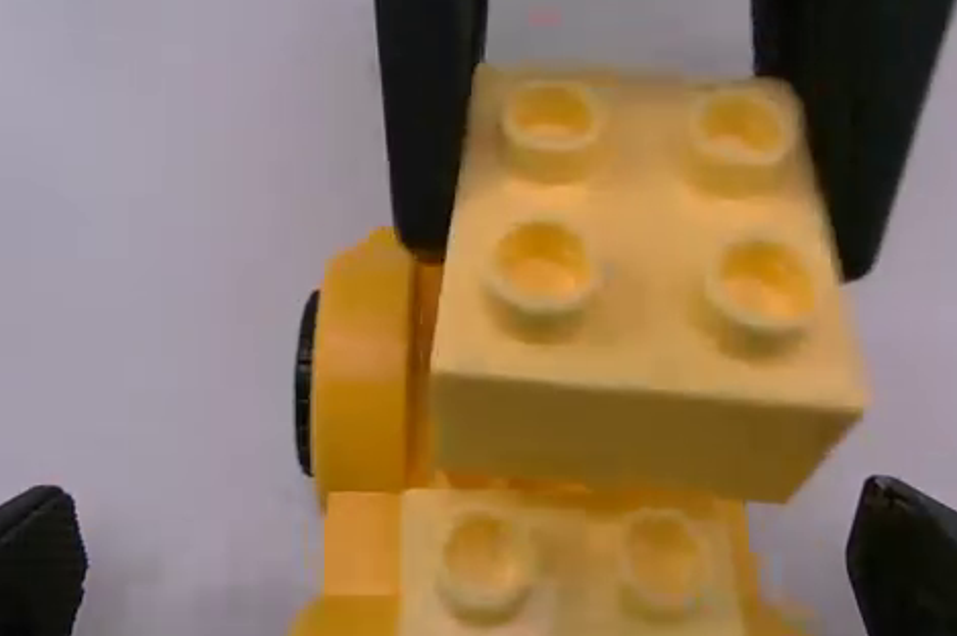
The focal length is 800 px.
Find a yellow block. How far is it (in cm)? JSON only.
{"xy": [643, 327], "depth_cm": 6.5}
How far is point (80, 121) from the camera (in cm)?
16.5
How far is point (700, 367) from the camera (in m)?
0.063
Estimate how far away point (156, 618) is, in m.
0.108
